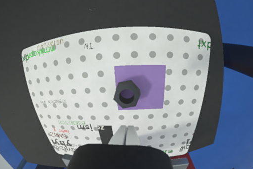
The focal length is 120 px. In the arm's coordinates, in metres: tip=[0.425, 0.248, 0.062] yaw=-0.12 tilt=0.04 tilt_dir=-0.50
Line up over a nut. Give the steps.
Nut: at (126, 101)
Going straight down, the gripper lands at: (129, 91)
Error right in the image ≈ -0.004 m
Error up in the image ≈ -0.014 m
Image right, in the arm's axes = (cos(yaw), sin(yaw)) = (cos(-0.12), sin(-0.12)) = (0.993, -0.120)
Image up, in the arm's axes = (-sin(yaw), cos(yaw)) = (0.120, 0.993)
Move = error right × image right + error up × image up = -0.004 × (0.993, -0.120) + (-0.014) × (0.120, 0.993) = (-0.006, -0.013) m
New position = tip + move = (0.425, 0.248) + (-0.006, -0.013) = (0.419, 0.235) m
Distance to move = √((-0.006)² + (-0.013)²) = 0.014 m
Already lined up (within 0.02 m)? 0.014 < 0.02, so yes
